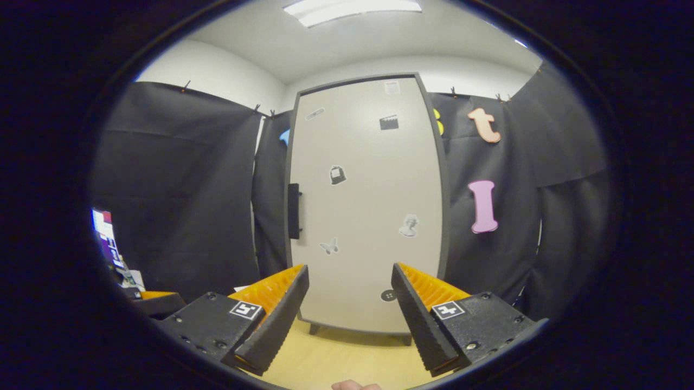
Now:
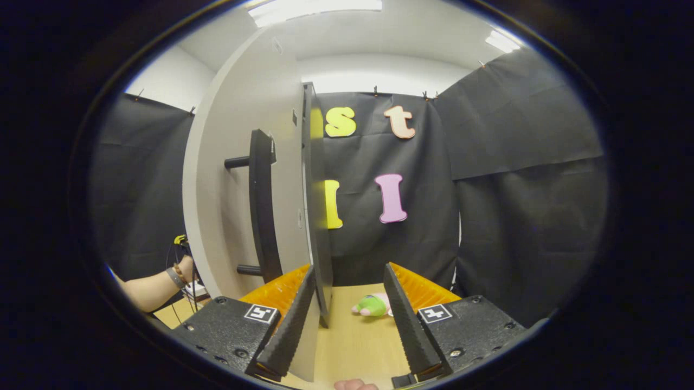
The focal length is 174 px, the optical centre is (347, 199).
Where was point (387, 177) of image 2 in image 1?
[480, 184]
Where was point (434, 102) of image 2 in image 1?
[508, 105]
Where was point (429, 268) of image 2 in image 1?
[506, 281]
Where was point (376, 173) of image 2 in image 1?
[469, 179]
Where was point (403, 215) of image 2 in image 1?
[494, 225]
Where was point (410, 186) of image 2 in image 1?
[500, 194]
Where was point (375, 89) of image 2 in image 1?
[453, 90]
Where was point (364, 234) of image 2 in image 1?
[455, 245]
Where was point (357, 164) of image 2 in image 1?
[448, 169]
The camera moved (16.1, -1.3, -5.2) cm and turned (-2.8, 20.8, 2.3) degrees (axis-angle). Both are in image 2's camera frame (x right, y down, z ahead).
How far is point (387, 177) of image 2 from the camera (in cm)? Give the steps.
Same point in image 1: (480, 184)
Lens distortion: too large to triangulate
Estimated depth: about 94.9 cm
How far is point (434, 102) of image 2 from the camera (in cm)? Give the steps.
Same point in image 1: (508, 105)
Lens distortion: too large to triangulate
Estimated depth: about 93.6 cm
